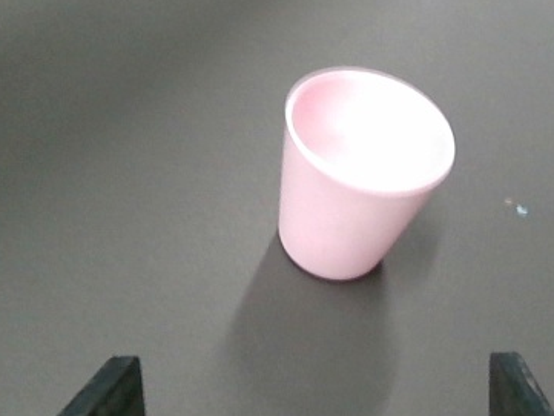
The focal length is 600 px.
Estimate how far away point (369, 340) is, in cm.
28.3
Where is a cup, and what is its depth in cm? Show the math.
Location: (367, 140)
Endpoints: (360, 275), (373, 71)
Size in pixels = sqrt((373 - 360)**2 + (275 - 71)**2) = 204 px
Actual size ~ 10.0 cm
Distance = focal length * actual size / size in pixels = 600 * 10.0 / 204 = 29.4 cm
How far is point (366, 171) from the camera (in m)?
0.30
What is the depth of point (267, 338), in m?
0.27
